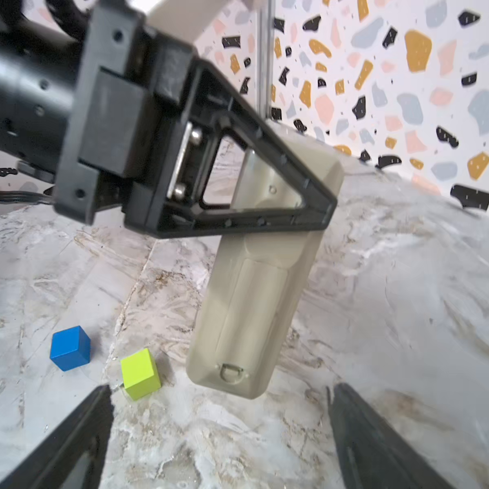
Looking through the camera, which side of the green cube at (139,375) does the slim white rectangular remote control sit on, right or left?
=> Right.
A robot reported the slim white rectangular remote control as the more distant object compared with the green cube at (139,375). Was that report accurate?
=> No.
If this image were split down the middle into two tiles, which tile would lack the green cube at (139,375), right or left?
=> Right.
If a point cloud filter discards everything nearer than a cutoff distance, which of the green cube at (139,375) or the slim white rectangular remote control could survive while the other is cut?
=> The green cube.
